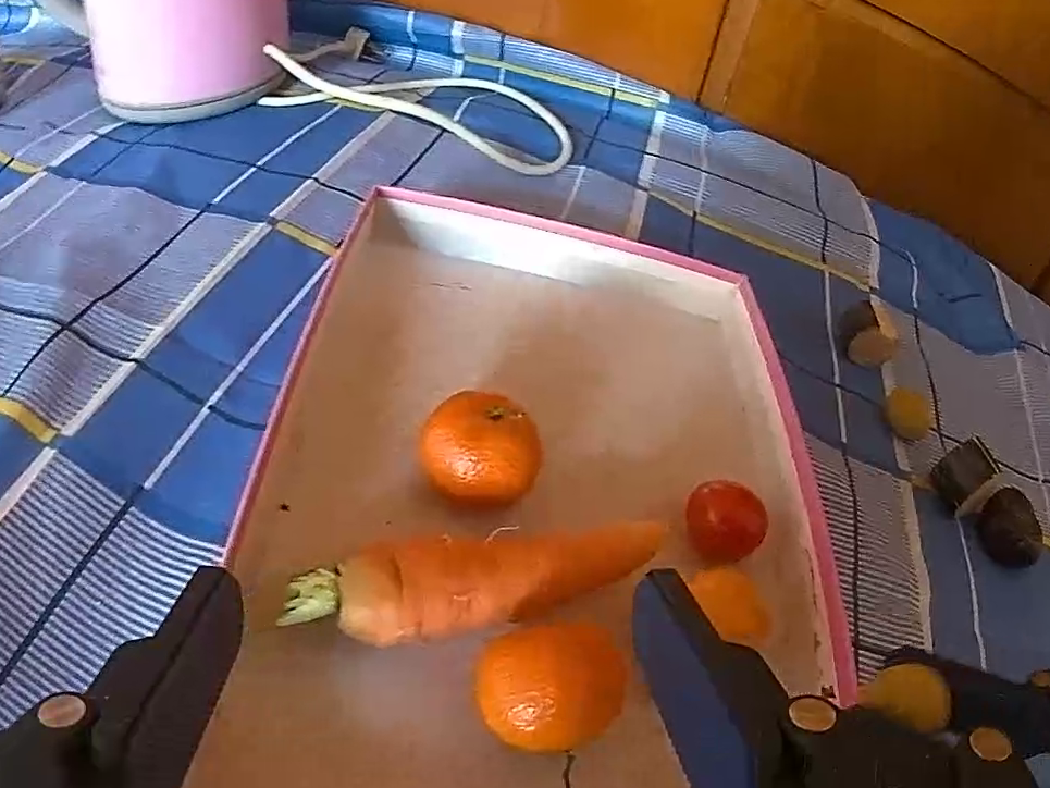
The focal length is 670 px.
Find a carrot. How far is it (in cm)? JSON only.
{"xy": [493, 576], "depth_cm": 17.8}
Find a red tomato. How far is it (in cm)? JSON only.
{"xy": [725, 517], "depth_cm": 21.1}
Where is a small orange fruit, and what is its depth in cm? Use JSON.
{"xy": [733, 601], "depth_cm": 18.0}
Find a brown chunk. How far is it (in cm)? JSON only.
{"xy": [869, 332], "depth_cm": 30.7}
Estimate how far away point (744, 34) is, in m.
0.43
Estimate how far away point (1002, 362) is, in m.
0.34
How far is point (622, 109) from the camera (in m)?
0.49
